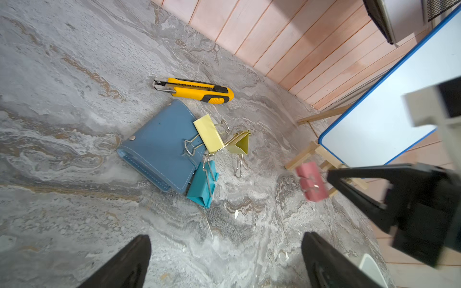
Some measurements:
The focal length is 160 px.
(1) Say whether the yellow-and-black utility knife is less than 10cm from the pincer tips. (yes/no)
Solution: no
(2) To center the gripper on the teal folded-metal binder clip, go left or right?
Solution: left
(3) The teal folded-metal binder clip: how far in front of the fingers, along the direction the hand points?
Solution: approx. 9.0cm
